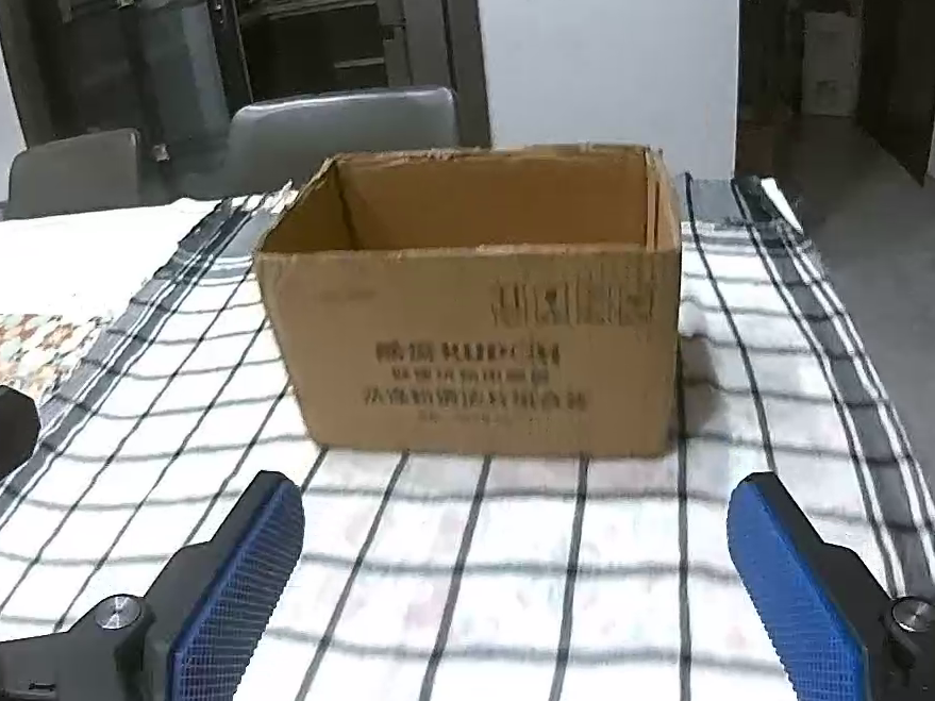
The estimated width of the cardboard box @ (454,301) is 0.229 m.
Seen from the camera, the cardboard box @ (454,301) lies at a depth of 0.342 m.
